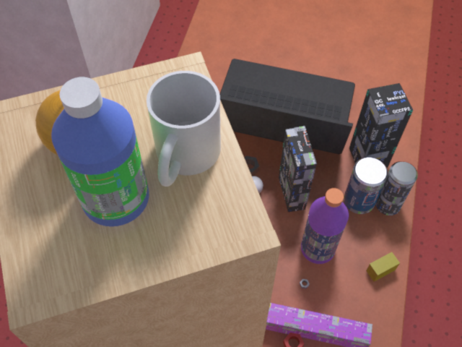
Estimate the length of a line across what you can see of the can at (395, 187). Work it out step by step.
True size ≈ 5.0 cm
Edges: (385, 182), (408, 194)
Size in the image = √((408 - 385)² + (194 - 182)²) = 26 px
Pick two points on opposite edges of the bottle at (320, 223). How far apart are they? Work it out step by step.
True size ≈ 6.6 cm
Edges: (307, 219), (343, 231)
Size in the image = √((343 - 307)² + (231 - 219)²) = 38 px
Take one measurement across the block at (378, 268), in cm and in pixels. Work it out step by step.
True size ≈ 6.2 cm
Edges: (368, 274), (396, 259)
Size in the image = √((396 - 368)² + (274 - 259)²) = 32 px
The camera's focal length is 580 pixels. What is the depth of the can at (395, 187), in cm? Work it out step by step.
Distance from the camera = focal length · true size / size in the image = 580 · 5.0 / 26 = 111.5 cm
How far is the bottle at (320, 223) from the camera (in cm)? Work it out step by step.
Distance from the camera = focal length · true size / size in the image = 580 · 6.6 / 38 = 100.7 cm
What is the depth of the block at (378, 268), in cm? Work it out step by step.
Distance from the camera = focal length · true size / size in the image = 580 · 6.2 / 32 = 112.4 cm
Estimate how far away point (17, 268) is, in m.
0.538
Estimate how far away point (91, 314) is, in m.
0.538
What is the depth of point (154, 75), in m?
0.660
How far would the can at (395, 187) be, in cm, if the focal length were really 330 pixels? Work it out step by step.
Distance from the camera = focal length · true size / size in the image = 330 · 5.0 / 26 = 63.5 cm
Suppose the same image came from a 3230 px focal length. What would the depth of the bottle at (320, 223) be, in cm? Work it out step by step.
Distance from the camera = focal length · true size / size in the image = 3230 · 6.6 / 38 = 561.0 cm
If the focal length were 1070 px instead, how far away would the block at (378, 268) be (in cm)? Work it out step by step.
Distance from the camera = focal length · true size / size in the image = 1070 · 6.2 / 32 = 207.3 cm
